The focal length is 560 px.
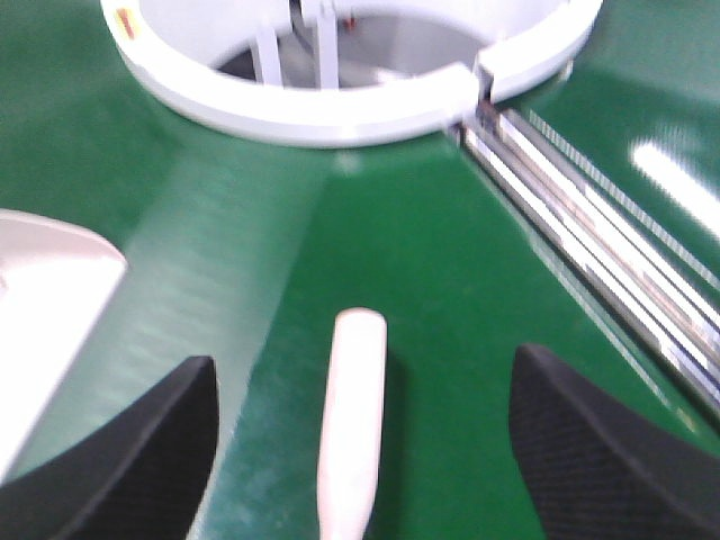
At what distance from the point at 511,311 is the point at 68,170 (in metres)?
0.458

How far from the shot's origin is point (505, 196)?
562 mm

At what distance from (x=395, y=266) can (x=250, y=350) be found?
5.84 inches

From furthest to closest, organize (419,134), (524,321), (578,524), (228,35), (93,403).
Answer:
(228,35) > (419,134) > (524,321) > (93,403) > (578,524)

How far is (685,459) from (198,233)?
0.493 meters

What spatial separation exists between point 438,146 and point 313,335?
0.852 ft

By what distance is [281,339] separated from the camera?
46.0cm

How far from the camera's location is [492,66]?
0.615m

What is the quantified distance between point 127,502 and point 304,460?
345mm

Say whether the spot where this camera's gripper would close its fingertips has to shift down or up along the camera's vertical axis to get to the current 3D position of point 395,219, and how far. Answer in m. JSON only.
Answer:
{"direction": "up", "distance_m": 0.061}

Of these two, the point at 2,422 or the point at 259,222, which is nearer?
the point at 2,422

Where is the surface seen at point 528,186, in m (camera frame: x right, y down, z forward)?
(0.170, -0.067, 0.570)

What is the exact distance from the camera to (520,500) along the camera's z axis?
390 mm

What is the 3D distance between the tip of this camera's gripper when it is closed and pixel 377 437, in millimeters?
259

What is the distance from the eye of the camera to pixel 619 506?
0.076 meters

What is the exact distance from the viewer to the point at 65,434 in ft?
1.360

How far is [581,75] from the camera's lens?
0.679m

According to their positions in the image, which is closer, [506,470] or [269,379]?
[506,470]

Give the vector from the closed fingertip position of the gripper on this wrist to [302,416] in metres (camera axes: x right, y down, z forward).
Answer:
(-0.045, 0.095, 0.300)

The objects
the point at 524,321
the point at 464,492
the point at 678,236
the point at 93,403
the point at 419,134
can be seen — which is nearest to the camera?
the point at 464,492

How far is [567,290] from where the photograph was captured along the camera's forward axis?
1.614 ft

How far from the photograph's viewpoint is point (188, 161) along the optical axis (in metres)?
0.581

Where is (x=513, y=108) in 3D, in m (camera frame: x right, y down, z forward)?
(0.174, -0.164, 0.641)

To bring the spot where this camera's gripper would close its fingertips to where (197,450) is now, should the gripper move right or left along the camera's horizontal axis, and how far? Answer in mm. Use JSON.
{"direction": "left", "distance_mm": 31}

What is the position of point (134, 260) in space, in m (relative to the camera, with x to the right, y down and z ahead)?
(-0.205, 0.008, 0.506)

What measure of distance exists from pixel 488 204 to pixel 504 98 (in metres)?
0.169

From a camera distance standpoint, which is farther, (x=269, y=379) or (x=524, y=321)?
(x=524, y=321)
